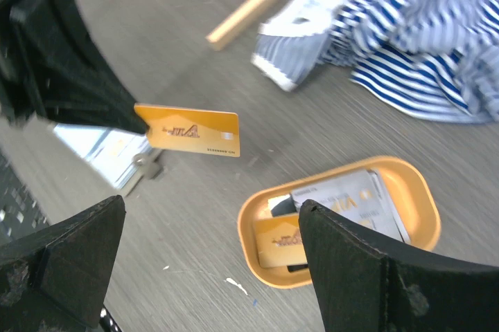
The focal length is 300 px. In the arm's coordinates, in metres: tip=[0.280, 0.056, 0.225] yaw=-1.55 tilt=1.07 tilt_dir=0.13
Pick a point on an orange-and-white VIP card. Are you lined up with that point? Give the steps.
Orange-and-white VIP card: pixel (192, 131)
Going straight down, the gripper lands at: (245, 216)
Gap right in the picture: about -0.031 m
Gap up in the picture: about 0.065 m
Picture right, in the arm's axes = (cos(yaw), sin(yaw)) = (cos(-1.55), sin(-1.55)) = (0.021, -1.000)
Picture up, in the arm's axes = (-sin(yaw), cos(yaw)) = (1.000, 0.021)
Move = gap right * picture right + gap up * picture up = -0.031 * (0.021, -1.000) + 0.065 * (1.000, 0.021) = (0.064, 0.032) m
Target = tip + move = (0.280, 0.056) + (0.064, 0.032) = (0.344, 0.088) m
Length of the move = sqrt(0.064^2 + 0.032^2) = 0.072 m
Lined up (within 0.02 m)? 0.072 >= 0.02, so no
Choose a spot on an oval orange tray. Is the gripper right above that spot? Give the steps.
Oval orange tray: pixel (404, 180)
Going straight down, the gripper lands at: (245, 216)
Gap right in the picture: about 0.169 m
Gap up in the picture: about 0.036 m
Picture right, in the arm's axes = (cos(yaw), sin(yaw)) = (cos(-1.55), sin(-1.55)) = (0.021, -1.000)
Picture up, in the arm's axes = (-sin(yaw), cos(yaw)) = (1.000, 0.021)
Move = gap right * picture right + gap up * picture up = 0.169 * (0.021, -1.000) + 0.036 * (1.000, 0.021) = (0.040, -0.168) m
Target = tip + move = (0.280, 0.056) + (0.040, -0.168) = (0.320, -0.112) m
Length of the move = sqrt(0.040^2 + (-0.168)^2) = 0.173 m
Lined up (within 0.02 m)? 0.173 >= 0.02, so no
